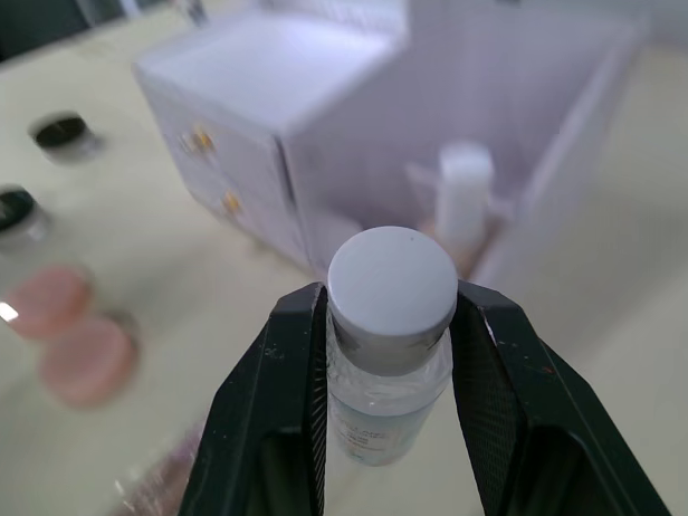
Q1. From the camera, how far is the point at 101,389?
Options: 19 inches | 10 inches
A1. 10 inches

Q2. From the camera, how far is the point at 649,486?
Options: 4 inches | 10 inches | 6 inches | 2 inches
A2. 2 inches

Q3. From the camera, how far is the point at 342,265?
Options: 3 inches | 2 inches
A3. 3 inches

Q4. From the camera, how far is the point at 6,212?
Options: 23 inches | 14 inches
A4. 14 inches

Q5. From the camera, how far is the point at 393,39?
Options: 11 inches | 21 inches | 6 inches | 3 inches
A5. 11 inches

